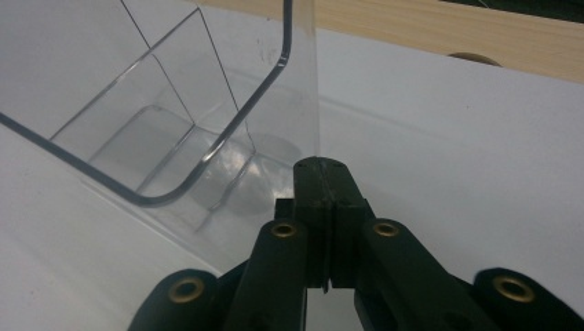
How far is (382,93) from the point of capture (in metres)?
0.180

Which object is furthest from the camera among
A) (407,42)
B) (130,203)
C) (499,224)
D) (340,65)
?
(407,42)

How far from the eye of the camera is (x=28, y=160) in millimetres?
182

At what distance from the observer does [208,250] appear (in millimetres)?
139

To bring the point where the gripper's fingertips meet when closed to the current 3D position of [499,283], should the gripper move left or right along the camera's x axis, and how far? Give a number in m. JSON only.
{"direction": "right", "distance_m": 0.031}

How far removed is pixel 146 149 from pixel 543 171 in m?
0.210

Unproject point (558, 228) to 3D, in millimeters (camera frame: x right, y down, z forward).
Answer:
(115, 27, 128)

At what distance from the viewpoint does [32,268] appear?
0.143 meters

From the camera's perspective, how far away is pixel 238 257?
13.4cm

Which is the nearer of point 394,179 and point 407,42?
point 394,179

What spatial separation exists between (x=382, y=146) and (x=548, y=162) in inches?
3.11

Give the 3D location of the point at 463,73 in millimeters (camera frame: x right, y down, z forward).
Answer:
(105, -56, 182)

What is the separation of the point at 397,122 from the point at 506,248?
79 mm

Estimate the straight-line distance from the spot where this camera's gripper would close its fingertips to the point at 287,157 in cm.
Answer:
5.4

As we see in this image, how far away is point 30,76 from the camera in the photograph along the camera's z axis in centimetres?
22.9

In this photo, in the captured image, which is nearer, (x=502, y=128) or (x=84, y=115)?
(x=502, y=128)

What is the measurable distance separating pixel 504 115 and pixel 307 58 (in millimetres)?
124

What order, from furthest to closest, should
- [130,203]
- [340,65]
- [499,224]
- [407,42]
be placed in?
1. [407,42]
2. [340,65]
3. [130,203]
4. [499,224]

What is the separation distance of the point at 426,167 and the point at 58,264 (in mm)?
186

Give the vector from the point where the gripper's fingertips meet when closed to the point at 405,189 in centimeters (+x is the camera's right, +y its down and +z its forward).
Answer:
(4.7, 0.5, 3.3)

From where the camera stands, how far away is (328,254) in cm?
8.0

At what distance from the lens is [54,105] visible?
208mm

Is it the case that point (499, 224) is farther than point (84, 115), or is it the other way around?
point (84, 115)

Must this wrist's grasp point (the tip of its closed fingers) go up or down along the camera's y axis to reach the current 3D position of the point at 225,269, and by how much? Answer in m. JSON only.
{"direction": "down", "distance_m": 0.039}

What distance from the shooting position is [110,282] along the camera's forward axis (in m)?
0.136

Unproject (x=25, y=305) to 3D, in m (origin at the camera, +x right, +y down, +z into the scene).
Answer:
(-0.120, 0.063, 0.134)

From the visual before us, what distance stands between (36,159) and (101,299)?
0.354 ft
